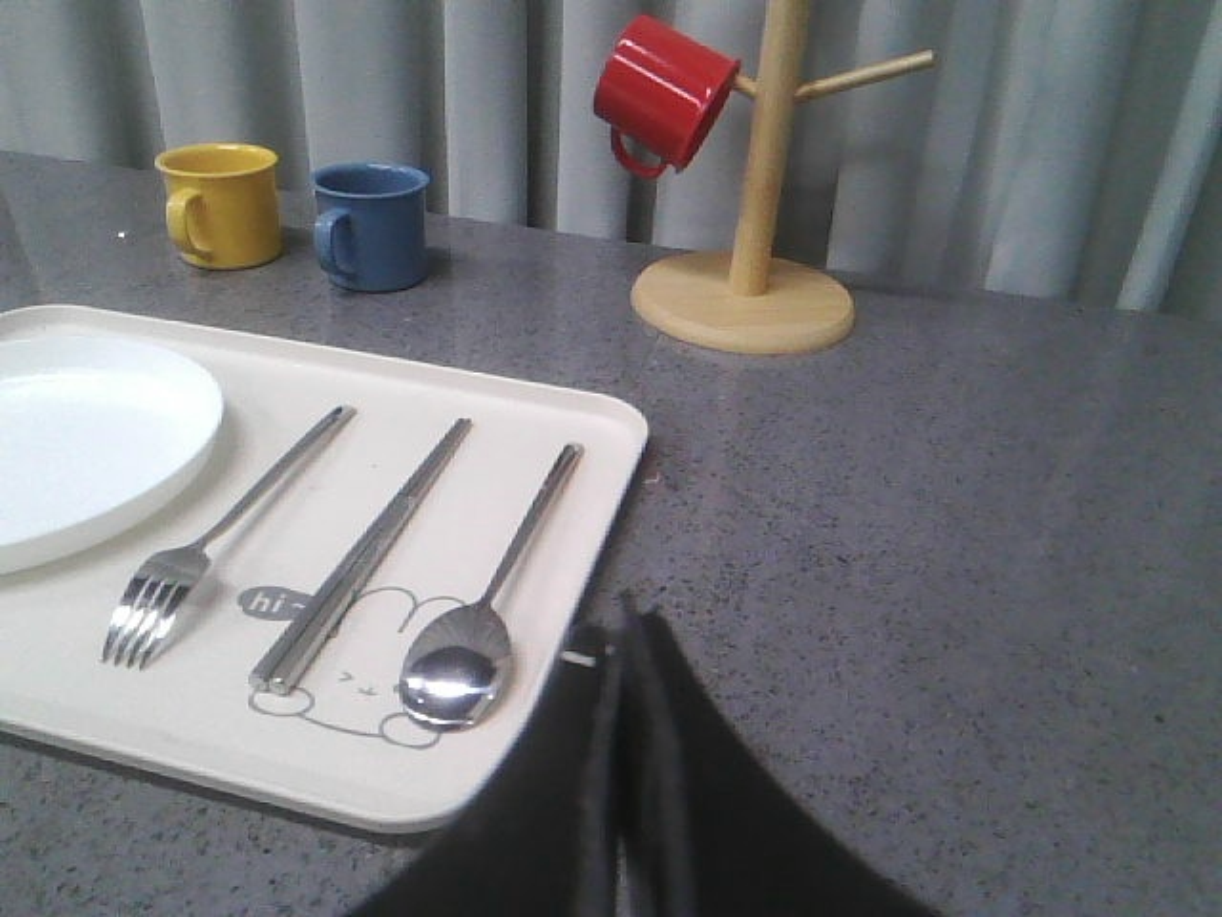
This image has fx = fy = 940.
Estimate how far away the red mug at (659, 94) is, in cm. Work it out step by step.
Actual span ≈ 8.9 cm
Endpoints: (624, 165), (687, 39)
Apparent span = √((687 − 624)² + (165 − 39)²) = 141 px
Depth = focal length × actual span / apparent span = 940 × 8.9 / 141 = 59.3 cm
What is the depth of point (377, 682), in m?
0.33
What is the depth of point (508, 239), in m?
0.72
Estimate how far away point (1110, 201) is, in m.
0.66
